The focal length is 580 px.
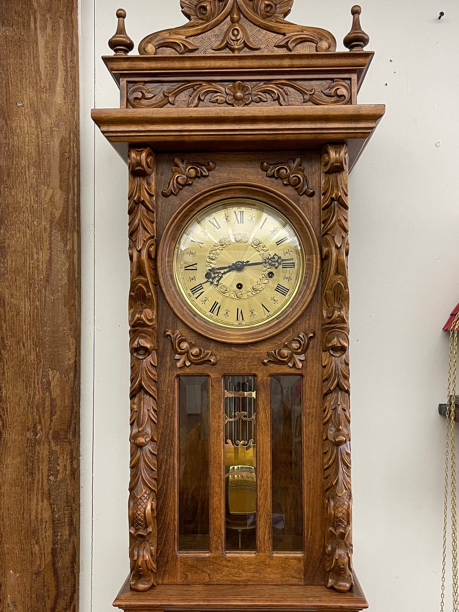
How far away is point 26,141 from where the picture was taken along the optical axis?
1489 millimetres

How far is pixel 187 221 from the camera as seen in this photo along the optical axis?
1235 mm

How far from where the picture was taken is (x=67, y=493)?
1437 mm

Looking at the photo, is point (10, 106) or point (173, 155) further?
point (10, 106)

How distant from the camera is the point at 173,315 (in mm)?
1227

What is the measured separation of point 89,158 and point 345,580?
116 cm

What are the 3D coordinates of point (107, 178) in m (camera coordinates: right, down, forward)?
(-0.31, -0.33, 1.51)

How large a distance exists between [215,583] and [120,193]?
0.95 m

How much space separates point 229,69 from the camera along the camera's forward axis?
1185 mm

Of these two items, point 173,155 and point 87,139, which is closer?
point 173,155

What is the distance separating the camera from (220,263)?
1.23 m

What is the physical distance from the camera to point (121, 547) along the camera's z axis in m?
1.46

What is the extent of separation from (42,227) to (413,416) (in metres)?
1.05

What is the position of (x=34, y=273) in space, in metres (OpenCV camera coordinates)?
(-0.49, -0.08, 1.47)

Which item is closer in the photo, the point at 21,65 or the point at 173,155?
the point at 173,155

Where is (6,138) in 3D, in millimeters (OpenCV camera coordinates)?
(-562, -421, 1492)

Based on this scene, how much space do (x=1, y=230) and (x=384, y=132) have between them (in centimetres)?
100

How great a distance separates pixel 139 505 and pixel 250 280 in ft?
1.68

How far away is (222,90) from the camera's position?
1189mm

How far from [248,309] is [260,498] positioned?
1.29 feet

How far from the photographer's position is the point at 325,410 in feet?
3.88
